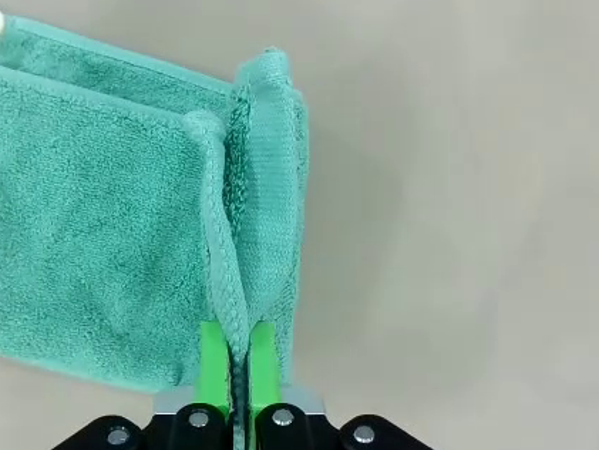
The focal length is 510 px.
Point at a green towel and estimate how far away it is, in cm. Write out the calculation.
Pixel: (100, 197)
Edge pixels: (75, 375), (117, 48)
Size in the image = sqrt((117 - 75)^2 + (375 - 48)^2) = 330 px
Real size: about 18.1 cm
Distance = focal length * real size / size in the image = 510 * 18.1 / 330 = 28.0 cm
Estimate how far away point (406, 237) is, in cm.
30.8
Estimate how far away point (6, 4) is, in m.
0.26
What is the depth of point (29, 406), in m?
0.27
